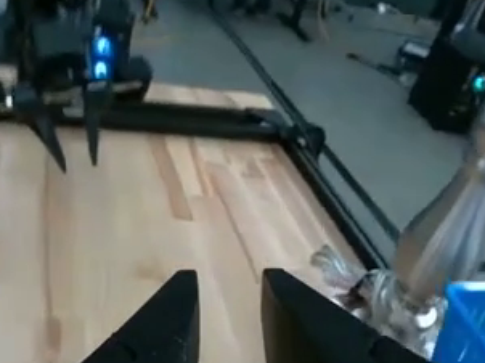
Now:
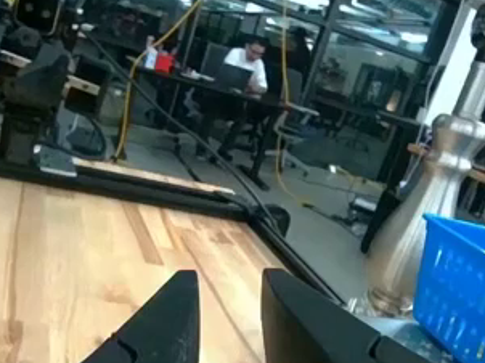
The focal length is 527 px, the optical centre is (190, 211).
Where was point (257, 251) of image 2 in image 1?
[290, 184]
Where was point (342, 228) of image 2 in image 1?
[389, 79]
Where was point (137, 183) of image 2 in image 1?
[163, 110]
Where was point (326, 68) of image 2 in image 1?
out of view
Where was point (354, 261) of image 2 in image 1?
[402, 116]
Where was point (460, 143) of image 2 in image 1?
out of view
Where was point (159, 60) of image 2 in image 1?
out of view
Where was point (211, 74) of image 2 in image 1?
out of view
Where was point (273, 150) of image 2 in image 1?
out of view
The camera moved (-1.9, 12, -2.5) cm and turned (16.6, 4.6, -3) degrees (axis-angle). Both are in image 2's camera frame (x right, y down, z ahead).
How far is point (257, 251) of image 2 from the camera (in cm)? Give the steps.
Same point in image 1: (290, 184)
Lens distortion: small
With the camera's turn undone = (290, 184) rotated by (-16.6, -4.6, 3) degrees = (246, 343)
Parallax in y = 343 - 251 = 92 px
Pixels from centre = 343 - 211 = 132 px
Depth = (focal length · move down - pixels from centre · move ahead) / parallax = (527 · 12 - 132 · (-2.5)) / 92 = (6324 - (-330)) / 92 = 6654 / 92 = 72.3 cm
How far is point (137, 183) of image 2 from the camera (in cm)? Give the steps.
Same point in image 1: (163, 110)
Lens distortion: small
With the camera's turn undone = (163, 110) rotated by (-16.6, -4.6, 3) degrees = (122, 262)
Parallax in y = 262 - 183 = 79 px
Pixels from centre = 262 - 211 = 51 px
Depth = (focal length · move down - pixels from centre · move ahead) / parallax = (527 · 12 - 51 · (-2.5)) / 79 = (6324 - (-127.5)) / 79 = 6451.5 / 79 = 81.7 cm
